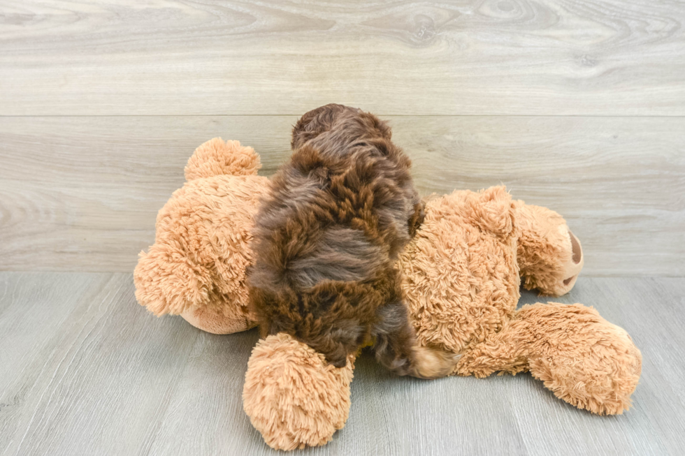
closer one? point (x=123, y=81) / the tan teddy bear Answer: The tan teddy bear.
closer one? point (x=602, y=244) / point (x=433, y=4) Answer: Point (x=433, y=4).
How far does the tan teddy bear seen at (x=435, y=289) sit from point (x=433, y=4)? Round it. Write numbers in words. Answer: Thirty centimetres.
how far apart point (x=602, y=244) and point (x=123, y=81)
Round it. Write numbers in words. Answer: Sixty-one centimetres.
